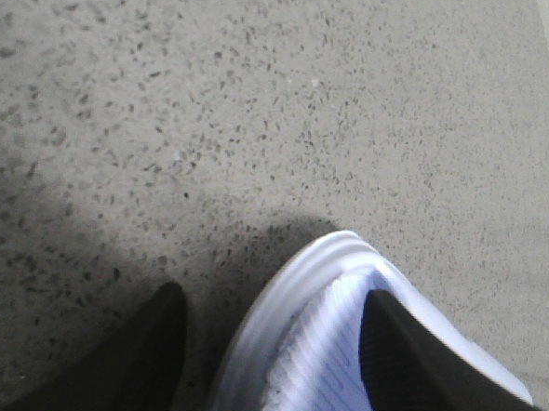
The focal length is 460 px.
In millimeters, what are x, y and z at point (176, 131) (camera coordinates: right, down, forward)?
(-27, -21, 128)

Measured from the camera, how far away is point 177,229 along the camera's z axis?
0.424 feet

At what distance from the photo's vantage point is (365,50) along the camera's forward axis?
0.629ft

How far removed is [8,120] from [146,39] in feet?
0.134

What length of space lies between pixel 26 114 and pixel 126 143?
2.4cm

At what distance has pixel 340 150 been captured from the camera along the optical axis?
0.182 m

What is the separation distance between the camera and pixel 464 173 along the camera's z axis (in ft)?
0.879

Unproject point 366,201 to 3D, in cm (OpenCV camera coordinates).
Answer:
(3.9, -0.2, 19.6)

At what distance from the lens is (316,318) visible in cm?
13.3

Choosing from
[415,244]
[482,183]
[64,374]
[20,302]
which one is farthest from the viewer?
[482,183]

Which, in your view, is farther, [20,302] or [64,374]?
[20,302]

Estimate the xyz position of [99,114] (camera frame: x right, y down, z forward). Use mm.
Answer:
(-43, -22, 112)

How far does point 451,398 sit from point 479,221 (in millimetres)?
237

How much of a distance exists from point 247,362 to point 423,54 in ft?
0.590

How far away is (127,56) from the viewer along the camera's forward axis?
0.117m

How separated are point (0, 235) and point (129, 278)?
32 mm

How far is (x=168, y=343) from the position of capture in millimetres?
97

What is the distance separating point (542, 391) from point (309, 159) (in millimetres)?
354

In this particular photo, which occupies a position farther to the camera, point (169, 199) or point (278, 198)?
point (278, 198)

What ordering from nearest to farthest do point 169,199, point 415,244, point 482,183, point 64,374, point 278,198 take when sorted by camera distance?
1. point 64,374
2. point 169,199
3. point 278,198
4. point 415,244
5. point 482,183

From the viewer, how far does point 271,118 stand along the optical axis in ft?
0.505

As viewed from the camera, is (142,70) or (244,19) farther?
(244,19)

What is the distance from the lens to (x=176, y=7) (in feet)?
0.414
